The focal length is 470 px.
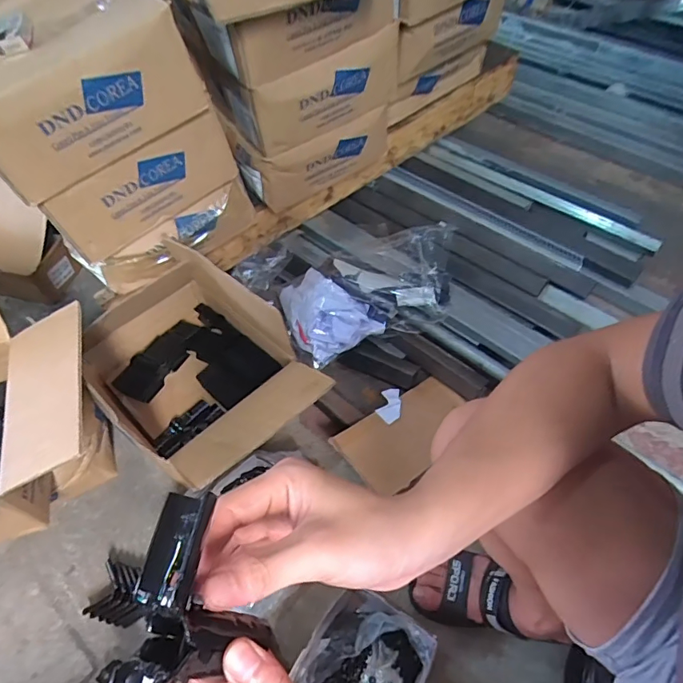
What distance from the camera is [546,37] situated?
172.2 centimetres

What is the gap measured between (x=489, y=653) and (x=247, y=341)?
66.7 cm

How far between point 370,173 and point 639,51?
3.796ft

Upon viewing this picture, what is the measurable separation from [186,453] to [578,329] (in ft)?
2.561

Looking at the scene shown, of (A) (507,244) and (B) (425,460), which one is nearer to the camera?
(B) (425,460)

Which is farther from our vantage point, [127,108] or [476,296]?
[476,296]

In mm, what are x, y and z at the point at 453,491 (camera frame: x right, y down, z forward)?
(67, 92, 279)

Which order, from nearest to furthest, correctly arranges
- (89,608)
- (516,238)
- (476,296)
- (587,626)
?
1. (587,626)
2. (89,608)
3. (476,296)
4. (516,238)

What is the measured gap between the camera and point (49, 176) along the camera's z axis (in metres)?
0.661

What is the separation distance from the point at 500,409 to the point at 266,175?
74.0 cm

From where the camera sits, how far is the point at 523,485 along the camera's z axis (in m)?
0.317

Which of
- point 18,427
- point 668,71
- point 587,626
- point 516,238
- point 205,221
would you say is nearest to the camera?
point 587,626

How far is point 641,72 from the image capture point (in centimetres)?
158.5

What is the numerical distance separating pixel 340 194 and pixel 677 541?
3.078 ft

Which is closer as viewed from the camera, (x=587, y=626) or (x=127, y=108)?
(x=587, y=626)

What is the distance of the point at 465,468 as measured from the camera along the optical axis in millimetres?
294

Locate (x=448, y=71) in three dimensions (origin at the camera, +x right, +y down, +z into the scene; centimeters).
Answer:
(24.0, -60.6, 113.7)

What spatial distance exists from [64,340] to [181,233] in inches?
11.50

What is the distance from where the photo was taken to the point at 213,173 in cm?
83.1

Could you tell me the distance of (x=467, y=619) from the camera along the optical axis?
0.671 meters

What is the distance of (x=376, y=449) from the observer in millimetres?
793

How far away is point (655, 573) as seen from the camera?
16.40 inches

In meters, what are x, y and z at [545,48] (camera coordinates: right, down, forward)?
(0.674, -0.964, 1.686)
